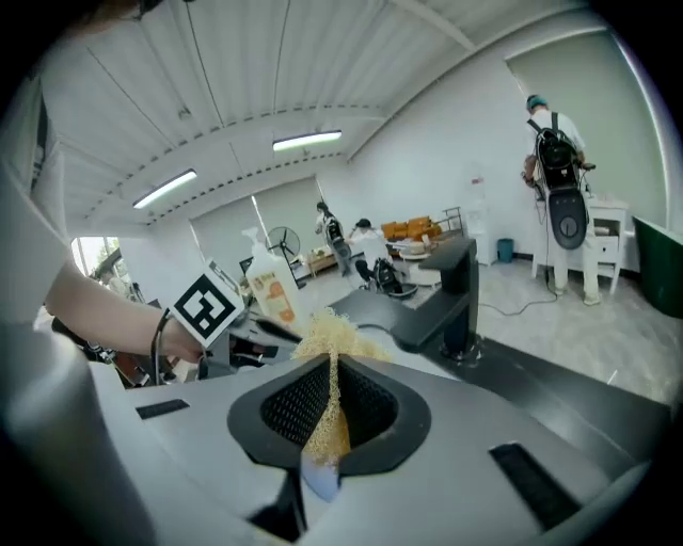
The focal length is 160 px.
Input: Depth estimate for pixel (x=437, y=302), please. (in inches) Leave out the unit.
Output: 7.0
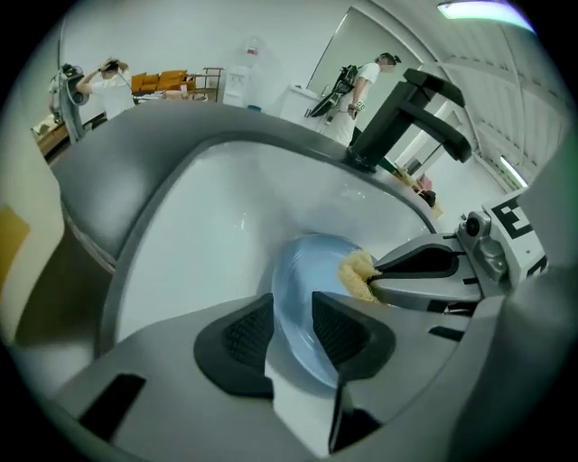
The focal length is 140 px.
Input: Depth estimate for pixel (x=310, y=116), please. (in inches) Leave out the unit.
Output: 60.6
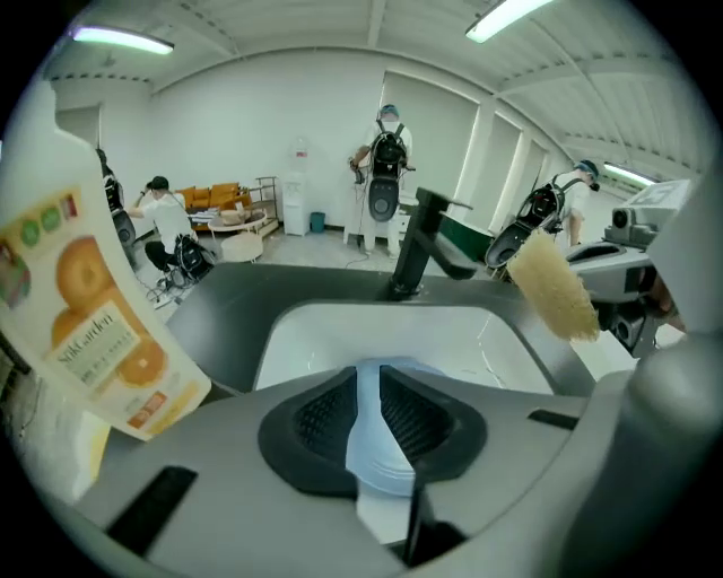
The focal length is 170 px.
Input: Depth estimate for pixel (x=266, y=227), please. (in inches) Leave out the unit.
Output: 79.3
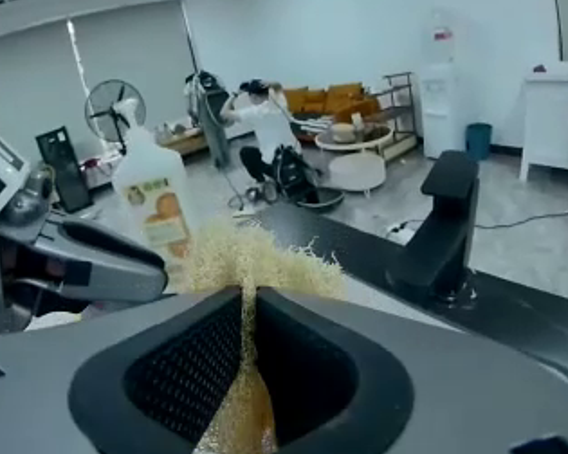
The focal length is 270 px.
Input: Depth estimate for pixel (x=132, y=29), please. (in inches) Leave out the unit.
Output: 98.6
